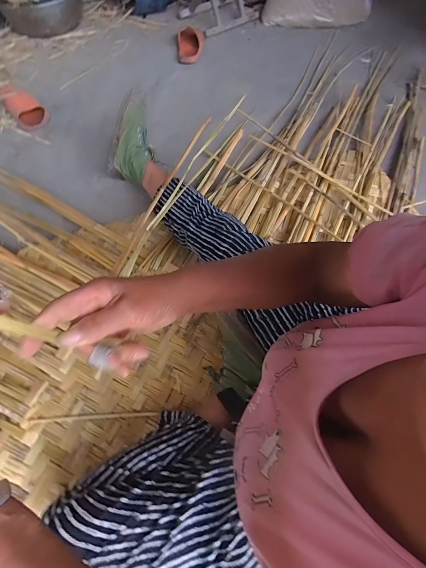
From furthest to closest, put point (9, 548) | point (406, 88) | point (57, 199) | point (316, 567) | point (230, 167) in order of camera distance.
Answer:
point (406, 88)
point (230, 167)
point (57, 199)
point (316, 567)
point (9, 548)

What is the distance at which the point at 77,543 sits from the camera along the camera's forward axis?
382 millimetres

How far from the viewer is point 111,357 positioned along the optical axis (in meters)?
0.255

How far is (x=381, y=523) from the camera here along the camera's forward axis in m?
0.189

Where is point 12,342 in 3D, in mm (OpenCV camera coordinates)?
(-433, 123, 616)

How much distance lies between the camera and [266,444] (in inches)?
12.80

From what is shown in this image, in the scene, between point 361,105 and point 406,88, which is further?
point 406,88

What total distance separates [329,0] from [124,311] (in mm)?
1824

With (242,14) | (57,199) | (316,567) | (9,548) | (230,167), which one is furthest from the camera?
(242,14)

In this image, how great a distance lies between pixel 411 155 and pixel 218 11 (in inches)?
42.19

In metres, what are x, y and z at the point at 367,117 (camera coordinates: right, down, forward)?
(0.525, -0.569, 0.966)

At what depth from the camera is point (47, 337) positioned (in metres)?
0.238

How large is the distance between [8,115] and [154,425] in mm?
1104

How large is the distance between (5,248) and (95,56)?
996 mm

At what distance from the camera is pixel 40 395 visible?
57.2 cm

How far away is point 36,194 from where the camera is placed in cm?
77.7

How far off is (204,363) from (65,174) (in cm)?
70.1

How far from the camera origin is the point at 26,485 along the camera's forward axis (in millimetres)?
517

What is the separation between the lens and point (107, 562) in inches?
14.82

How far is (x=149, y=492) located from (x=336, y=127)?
104.4cm

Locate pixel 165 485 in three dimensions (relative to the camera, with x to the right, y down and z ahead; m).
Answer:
(-0.070, 0.288, 0.432)

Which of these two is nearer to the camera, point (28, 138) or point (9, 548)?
point (9, 548)

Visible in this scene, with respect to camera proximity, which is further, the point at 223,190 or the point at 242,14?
the point at 242,14
